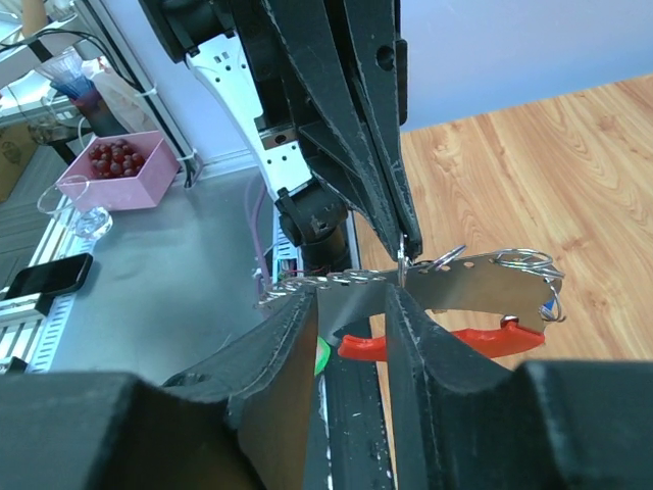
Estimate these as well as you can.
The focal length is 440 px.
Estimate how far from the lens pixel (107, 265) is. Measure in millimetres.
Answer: ~759 mm
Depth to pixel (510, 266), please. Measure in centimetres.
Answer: ~18.6 cm
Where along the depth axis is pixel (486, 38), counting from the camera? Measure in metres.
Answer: ~0.722 m
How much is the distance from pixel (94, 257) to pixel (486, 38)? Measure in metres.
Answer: ~0.773 m
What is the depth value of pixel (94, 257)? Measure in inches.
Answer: ~30.9 in
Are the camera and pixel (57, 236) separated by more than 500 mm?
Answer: Yes
